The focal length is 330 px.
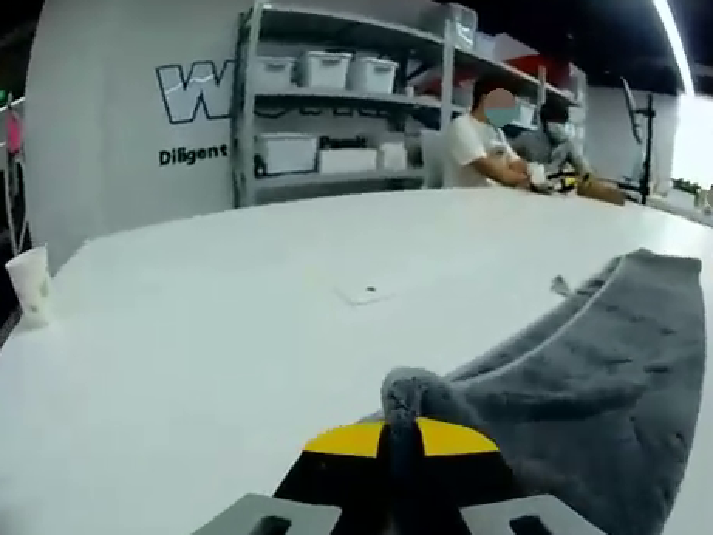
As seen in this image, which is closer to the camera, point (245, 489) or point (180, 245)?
point (245, 489)

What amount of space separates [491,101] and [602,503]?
1.677 m

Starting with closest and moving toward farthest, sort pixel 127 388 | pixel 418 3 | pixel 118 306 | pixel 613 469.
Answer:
pixel 613 469, pixel 127 388, pixel 118 306, pixel 418 3

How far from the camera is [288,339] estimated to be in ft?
0.877

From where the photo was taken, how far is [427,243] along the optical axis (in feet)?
1.669

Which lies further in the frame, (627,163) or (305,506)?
(627,163)

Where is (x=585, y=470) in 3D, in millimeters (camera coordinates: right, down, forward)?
(116, 108, 115)

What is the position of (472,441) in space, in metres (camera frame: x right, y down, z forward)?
(0.035, 0.055, 0.088)

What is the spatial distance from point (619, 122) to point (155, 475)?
236.96 inches

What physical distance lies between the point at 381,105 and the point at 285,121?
88.6cm

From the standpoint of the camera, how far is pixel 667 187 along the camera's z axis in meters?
2.330

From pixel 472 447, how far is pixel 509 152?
168.7 centimetres

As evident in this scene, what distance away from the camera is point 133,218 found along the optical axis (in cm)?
194.6

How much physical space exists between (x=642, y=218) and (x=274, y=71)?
2128 mm

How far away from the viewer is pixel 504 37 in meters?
3.107

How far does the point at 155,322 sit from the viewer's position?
0.948 ft

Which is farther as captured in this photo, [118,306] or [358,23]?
[358,23]

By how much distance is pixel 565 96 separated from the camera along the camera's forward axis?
122.15 inches

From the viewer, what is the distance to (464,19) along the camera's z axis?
2144mm

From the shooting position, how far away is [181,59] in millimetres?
1770

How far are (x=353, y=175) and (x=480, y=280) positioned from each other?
2018 mm

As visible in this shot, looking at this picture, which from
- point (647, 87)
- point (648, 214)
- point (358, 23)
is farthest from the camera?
point (647, 87)

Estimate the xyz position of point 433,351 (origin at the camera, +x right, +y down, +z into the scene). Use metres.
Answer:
(0.060, 0.066, 0.246)
